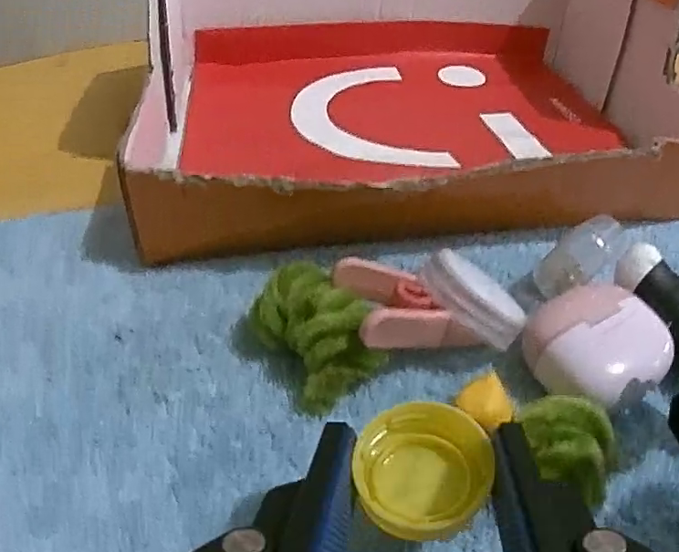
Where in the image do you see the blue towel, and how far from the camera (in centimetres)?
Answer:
(12, 413), 16.3 cm
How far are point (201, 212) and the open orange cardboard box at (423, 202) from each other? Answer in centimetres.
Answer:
Around 8.0 cm.
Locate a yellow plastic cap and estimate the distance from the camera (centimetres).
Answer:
(423, 471), 11.2 cm
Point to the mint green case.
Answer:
I can't spot any mint green case.
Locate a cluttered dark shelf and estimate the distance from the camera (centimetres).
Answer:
I don't see the cluttered dark shelf anywhere in the frame.
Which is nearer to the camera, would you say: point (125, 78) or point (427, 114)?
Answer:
Point (427, 114).
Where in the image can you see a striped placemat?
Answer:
I don't see the striped placemat anywhere in the frame.
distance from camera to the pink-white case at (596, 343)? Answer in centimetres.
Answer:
Approximately 16.0 cm.
